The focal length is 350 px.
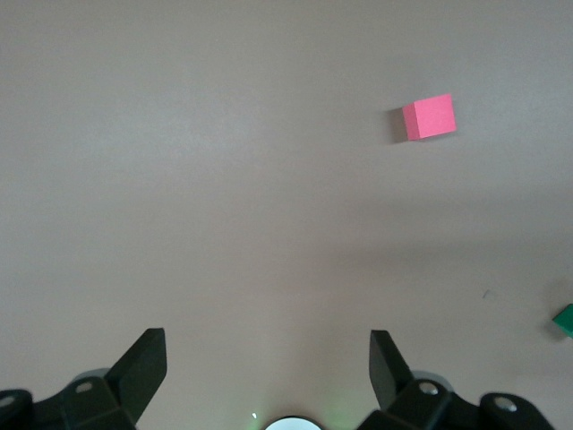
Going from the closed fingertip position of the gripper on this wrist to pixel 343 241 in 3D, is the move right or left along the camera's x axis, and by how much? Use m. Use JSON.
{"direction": "right", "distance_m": 0.111}

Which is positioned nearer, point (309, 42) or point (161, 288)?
point (309, 42)

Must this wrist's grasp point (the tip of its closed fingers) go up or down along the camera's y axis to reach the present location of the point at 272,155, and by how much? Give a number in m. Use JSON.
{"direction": "up", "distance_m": 0.177}

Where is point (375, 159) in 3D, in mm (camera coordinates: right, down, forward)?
(155, -106, 624)

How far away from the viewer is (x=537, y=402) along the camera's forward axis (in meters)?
0.70

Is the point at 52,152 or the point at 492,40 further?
the point at 52,152

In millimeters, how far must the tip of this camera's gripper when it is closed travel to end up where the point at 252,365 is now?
586

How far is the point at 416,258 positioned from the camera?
65.4 cm

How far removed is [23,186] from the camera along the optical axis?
0.65 metres

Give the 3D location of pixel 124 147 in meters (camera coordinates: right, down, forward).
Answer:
(-0.302, -0.130, 0.630)

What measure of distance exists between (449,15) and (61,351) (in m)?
0.97

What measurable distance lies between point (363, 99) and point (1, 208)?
704 mm

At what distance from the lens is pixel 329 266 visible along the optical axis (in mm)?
660

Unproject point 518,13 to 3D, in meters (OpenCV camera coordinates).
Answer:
(0.385, -0.344, 0.579)

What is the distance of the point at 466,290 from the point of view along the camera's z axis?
66.2 centimetres

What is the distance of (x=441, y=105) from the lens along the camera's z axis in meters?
0.55

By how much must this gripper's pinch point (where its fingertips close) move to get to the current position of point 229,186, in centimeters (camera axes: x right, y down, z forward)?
(-9.9, -12.1, 47.4)

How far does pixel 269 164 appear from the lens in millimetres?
629

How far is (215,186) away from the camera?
638mm

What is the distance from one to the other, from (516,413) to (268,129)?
22.71 inches

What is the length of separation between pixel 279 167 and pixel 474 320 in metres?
0.48

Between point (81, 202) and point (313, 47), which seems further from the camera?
point (81, 202)

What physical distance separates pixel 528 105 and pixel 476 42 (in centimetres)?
14.3

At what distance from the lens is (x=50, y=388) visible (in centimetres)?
71.7

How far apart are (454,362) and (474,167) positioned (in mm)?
386
